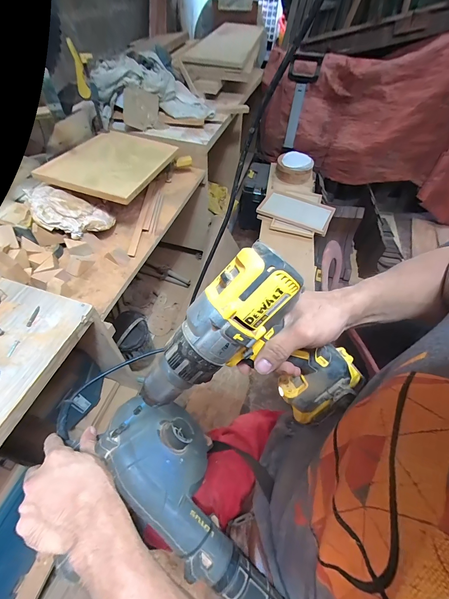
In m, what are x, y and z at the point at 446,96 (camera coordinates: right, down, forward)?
(1.538, -1.401, 1.876)

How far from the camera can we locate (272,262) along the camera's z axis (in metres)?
0.228

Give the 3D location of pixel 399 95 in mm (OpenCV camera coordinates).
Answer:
(1101, -1281, 1701)

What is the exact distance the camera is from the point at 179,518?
0.296 metres

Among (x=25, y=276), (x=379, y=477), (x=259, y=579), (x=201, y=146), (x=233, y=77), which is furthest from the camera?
(x=233, y=77)

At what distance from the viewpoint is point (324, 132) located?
1.885m

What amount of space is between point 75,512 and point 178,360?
189mm

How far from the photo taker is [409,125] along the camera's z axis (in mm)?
1902

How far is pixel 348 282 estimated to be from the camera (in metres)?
1.793

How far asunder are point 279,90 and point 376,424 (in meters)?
2.188

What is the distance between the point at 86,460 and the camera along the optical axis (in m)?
0.300

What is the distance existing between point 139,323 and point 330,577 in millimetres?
952

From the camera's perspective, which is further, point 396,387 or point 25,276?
point 25,276

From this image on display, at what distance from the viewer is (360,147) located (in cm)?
194.0

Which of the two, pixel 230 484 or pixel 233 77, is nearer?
pixel 230 484

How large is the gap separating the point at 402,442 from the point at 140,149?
1136 millimetres

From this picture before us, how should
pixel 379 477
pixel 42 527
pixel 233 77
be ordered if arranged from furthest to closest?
pixel 233 77
pixel 42 527
pixel 379 477

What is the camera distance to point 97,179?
84.1 cm

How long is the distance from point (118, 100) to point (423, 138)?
2.190 meters

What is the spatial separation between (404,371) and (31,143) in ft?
4.700

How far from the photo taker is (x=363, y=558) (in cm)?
21.7

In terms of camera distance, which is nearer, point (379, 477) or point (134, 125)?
point (379, 477)

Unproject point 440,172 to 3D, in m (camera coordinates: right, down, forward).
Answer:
(1.456, -0.854, 1.814)
